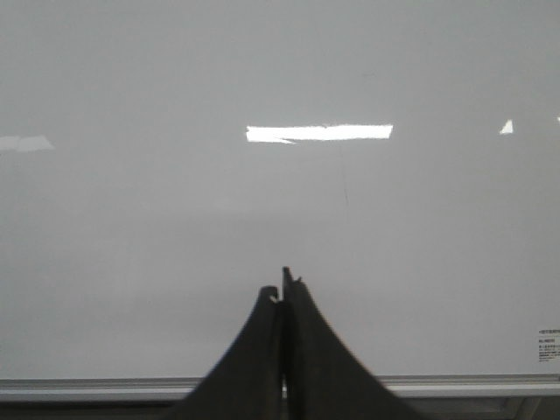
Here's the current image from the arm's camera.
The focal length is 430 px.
For this image, determine the depth of the point at [204, 248]. I need it in millimeters. Reply in plain English.
The photo places the point at [204, 248] at a depth of 354 mm.
Could you estimate how far the whiteboard at [132, 220] is from the camera? I need it in millimeters. Reply in plain English.
The camera is separated from the whiteboard at [132, 220] by 354 mm.
